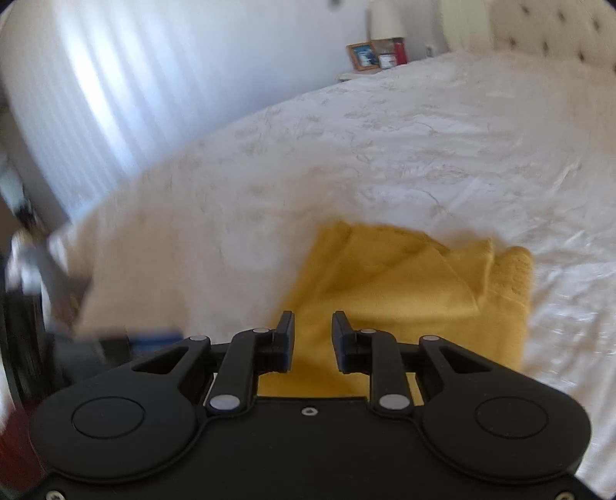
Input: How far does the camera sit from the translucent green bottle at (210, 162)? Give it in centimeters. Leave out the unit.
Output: Can't see any translucent green bottle.
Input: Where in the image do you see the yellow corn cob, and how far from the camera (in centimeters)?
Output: Yellow corn cob not visible.
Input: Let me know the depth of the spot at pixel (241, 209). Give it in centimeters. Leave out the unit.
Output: 41.1
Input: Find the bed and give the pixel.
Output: (423, 154)
